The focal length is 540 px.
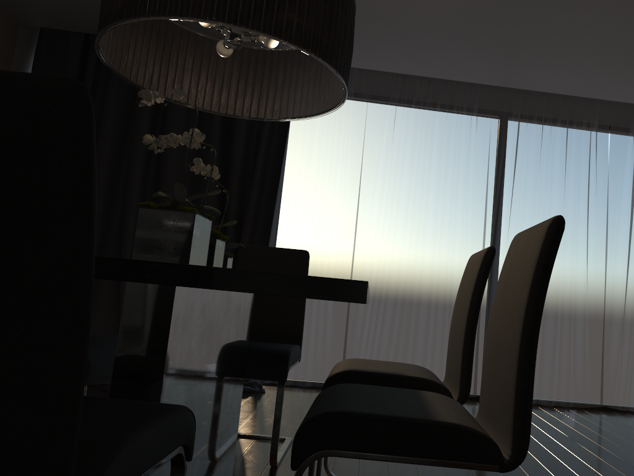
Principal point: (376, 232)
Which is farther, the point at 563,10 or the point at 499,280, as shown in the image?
the point at 563,10

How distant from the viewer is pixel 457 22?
340 centimetres

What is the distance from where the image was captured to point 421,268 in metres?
4.59

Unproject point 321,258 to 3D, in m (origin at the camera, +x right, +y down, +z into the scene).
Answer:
(-0.46, 0.21, 4.49)

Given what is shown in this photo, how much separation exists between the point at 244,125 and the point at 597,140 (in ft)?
10.1

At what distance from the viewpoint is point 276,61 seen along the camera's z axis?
165cm

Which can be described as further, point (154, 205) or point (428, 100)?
point (428, 100)

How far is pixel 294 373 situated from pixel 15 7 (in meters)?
3.30

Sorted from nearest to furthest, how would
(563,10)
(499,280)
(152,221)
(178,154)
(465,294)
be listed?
(152,221), (499,280), (465,294), (563,10), (178,154)

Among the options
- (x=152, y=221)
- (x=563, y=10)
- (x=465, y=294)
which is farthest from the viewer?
(x=563, y=10)

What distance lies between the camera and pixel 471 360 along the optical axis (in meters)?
1.87

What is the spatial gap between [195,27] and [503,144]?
365 cm

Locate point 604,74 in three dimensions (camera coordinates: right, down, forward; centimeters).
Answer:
(164, -114, 392)

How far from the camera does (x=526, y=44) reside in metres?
3.60

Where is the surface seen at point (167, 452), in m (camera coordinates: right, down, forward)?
(-0.38, 0.40, 0.99)

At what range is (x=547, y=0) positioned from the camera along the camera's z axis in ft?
10.1

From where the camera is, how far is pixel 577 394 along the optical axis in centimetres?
458

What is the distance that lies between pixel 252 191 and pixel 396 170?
1.21 m

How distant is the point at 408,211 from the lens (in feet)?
15.0

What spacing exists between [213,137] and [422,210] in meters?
1.79

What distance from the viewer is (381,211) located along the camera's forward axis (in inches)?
178

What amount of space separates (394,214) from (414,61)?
1264 millimetres
